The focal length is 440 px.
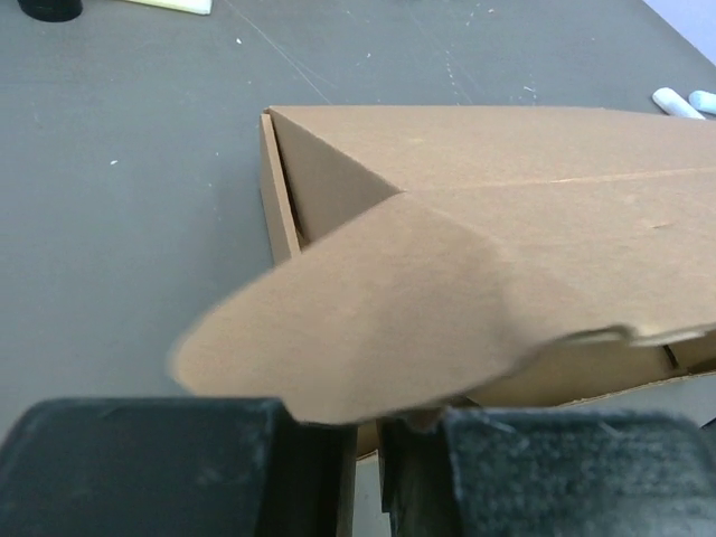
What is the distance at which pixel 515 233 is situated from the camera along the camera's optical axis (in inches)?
3.37

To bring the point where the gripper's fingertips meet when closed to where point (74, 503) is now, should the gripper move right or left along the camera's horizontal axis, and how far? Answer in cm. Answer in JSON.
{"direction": "left", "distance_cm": 2.1}

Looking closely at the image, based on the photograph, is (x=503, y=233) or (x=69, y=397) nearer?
(x=503, y=233)

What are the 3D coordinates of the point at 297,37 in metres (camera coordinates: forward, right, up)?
(0.381, -0.059, 0.204)

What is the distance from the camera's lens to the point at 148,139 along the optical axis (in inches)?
11.33

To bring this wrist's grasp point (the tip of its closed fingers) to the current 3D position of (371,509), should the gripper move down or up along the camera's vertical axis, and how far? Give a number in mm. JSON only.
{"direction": "down", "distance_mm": 96}

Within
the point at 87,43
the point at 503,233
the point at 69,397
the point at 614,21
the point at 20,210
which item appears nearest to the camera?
the point at 503,233

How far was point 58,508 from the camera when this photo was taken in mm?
30

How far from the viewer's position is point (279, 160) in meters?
0.214

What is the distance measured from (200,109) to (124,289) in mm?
149

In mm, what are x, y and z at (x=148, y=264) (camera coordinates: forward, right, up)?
(244, -121, 3)

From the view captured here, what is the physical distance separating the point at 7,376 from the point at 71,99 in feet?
0.623

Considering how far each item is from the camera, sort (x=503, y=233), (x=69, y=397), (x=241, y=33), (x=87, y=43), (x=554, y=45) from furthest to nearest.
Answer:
(x=554, y=45)
(x=241, y=33)
(x=87, y=43)
(x=69, y=397)
(x=503, y=233)

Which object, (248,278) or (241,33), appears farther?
(241,33)

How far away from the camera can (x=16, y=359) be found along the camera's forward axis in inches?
8.05

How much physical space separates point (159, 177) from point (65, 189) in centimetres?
5.2

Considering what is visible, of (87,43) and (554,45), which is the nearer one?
(87,43)

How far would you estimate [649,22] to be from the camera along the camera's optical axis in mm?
576

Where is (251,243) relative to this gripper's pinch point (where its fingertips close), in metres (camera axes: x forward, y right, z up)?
(0.117, -0.069, 0.035)

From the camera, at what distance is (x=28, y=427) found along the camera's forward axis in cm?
3.4

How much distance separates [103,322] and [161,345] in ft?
0.104

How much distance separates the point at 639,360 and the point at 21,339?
0.355 metres

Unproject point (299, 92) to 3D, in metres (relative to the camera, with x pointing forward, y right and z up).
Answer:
(0.346, -0.051, 0.140)

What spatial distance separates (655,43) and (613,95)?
0.570ft

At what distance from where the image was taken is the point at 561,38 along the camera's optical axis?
1.624ft

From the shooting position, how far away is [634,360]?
0.928ft

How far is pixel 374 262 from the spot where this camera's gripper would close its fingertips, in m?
0.062
